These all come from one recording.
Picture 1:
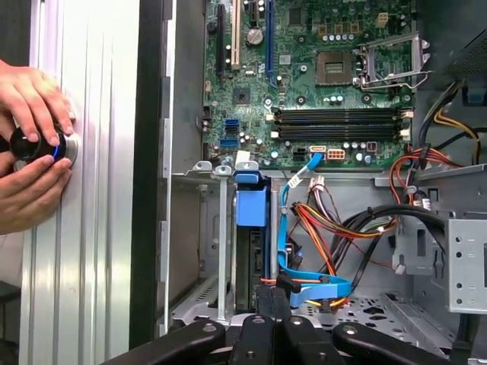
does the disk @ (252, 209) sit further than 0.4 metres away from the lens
No
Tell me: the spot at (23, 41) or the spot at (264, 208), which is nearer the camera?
The spot at (264, 208)
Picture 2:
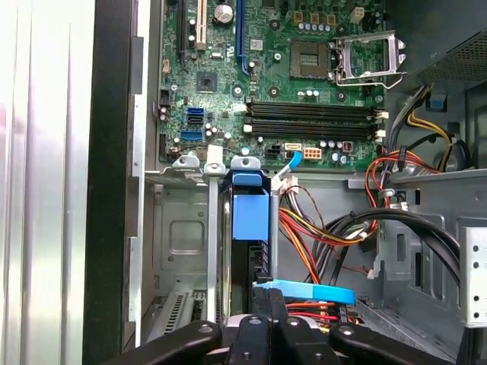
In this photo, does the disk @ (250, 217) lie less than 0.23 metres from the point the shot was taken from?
Yes
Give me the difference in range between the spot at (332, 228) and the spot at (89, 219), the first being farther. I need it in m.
0.138 metres
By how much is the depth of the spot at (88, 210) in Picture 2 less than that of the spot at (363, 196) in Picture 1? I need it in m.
0.205 metres
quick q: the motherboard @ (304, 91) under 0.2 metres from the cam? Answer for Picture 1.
No
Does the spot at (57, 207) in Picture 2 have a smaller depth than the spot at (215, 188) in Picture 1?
Yes
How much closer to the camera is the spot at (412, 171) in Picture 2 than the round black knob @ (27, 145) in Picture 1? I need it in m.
0.084 metres
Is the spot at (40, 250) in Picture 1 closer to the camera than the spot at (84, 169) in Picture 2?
No
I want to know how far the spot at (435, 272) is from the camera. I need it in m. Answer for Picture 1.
0.295 metres
